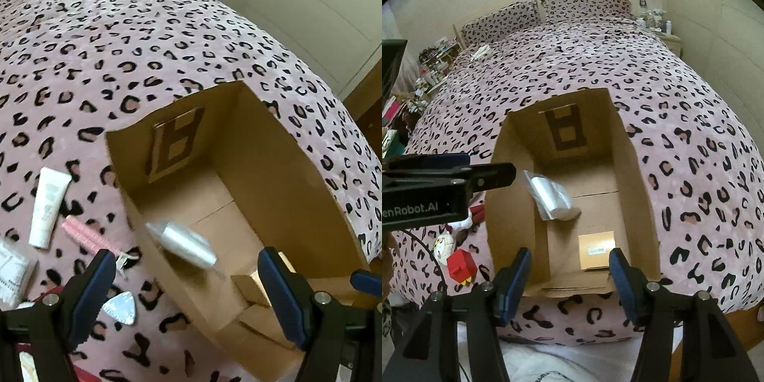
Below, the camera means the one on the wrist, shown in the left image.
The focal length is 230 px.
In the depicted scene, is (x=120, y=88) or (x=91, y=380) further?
(x=120, y=88)

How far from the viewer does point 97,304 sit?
0.086 meters

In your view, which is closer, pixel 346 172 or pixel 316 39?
pixel 346 172

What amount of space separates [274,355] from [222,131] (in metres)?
0.250

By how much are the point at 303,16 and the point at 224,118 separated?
1.125 metres

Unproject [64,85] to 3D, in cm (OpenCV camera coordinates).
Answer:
(-23.5, -19.7, 35.9)

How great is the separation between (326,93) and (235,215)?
1.424 feet

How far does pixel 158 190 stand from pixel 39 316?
26.3 centimetres

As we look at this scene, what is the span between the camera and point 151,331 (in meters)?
0.262

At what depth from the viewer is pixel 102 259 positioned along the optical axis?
10.2 centimetres

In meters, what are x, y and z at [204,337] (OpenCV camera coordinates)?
(0.018, 0.194, 0.267)

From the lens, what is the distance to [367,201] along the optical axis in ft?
1.376

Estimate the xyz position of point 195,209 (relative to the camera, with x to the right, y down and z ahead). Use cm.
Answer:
(0.6, 2.6, 32.6)

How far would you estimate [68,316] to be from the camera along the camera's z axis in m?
0.066

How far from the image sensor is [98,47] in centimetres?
41.5

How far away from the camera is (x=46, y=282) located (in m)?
0.255

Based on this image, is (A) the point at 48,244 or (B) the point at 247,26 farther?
(B) the point at 247,26

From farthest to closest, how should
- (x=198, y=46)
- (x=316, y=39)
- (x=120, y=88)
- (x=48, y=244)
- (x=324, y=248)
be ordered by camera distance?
(x=316, y=39) > (x=198, y=46) > (x=120, y=88) > (x=48, y=244) > (x=324, y=248)

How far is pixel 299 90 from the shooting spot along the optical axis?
0.465m

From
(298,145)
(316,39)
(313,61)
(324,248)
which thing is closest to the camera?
(298,145)

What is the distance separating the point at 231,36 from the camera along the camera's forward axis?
0.510 m

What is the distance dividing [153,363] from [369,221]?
0.493 metres

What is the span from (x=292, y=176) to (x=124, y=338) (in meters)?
0.280
